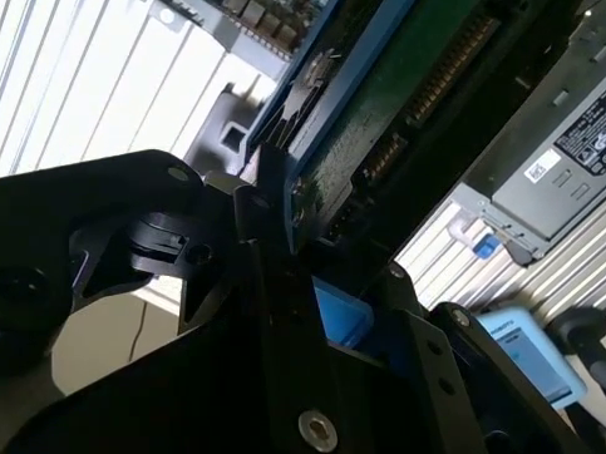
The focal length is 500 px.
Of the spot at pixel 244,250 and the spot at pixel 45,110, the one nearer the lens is the spot at pixel 244,250.
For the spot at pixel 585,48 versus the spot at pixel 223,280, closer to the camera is the spot at pixel 223,280.
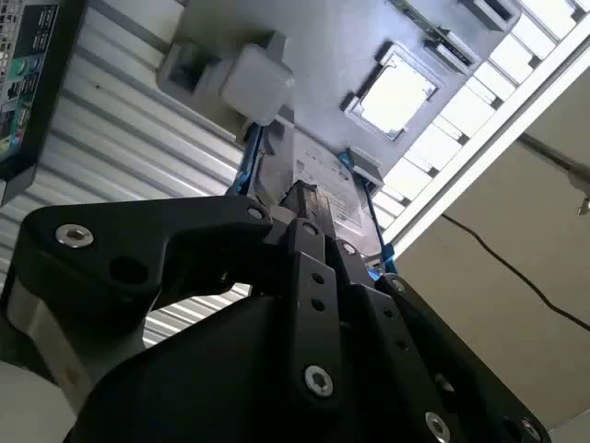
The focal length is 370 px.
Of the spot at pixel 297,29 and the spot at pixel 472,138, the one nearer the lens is the spot at pixel 297,29.
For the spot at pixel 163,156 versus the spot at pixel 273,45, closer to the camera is the spot at pixel 273,45.
